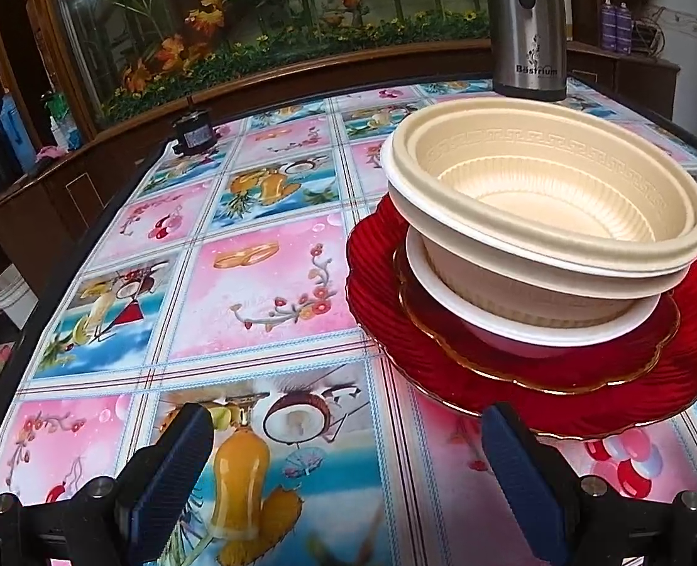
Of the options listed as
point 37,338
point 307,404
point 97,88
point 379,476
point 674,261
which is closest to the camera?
point 674,261

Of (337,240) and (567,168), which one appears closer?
(567,168)

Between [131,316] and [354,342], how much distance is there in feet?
0.596

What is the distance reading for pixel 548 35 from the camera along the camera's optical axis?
435 millimetres

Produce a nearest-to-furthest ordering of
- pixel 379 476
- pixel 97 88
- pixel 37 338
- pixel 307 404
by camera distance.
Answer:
pixel 379 476, pixel 307 404, pixel 37 338, pixel 97 88

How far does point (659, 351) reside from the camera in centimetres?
13.4

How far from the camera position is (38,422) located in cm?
19.7

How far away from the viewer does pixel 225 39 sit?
110.4 cm

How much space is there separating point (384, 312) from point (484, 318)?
0.047 meters

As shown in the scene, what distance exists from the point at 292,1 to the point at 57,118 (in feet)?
3.161

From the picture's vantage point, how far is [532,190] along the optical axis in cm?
20.2

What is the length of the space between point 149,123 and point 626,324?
1.451m

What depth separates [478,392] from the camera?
0.436 feet

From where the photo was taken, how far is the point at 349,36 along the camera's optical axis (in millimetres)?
1156

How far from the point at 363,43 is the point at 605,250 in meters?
1.350

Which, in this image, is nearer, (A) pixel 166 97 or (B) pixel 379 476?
(B) pixel 379 476

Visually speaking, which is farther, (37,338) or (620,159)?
(37,338)

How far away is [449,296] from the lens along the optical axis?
0.505 ft

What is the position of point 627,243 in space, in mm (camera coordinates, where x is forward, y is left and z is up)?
(91, -81, 13)

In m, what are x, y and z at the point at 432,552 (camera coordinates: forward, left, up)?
(0.121, -0.033, -0.104)

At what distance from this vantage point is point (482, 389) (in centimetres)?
13.6

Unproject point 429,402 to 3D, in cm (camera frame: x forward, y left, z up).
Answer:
(17.5, -3.9, -5.7)

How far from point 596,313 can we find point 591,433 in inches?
1.82
